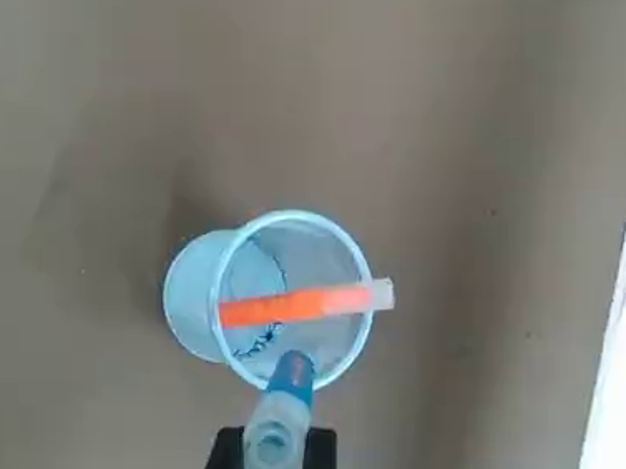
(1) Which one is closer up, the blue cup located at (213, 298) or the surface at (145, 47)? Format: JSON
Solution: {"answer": "blue cup located at (213, 298)"}
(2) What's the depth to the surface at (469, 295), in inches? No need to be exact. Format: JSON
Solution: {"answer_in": 20}
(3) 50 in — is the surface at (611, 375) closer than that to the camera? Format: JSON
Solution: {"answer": true}
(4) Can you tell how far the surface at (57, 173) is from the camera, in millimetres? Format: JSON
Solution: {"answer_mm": 360}
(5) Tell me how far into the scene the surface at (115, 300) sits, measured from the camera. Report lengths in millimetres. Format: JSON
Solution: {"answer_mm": 371}
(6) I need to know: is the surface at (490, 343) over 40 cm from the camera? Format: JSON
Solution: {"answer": true}
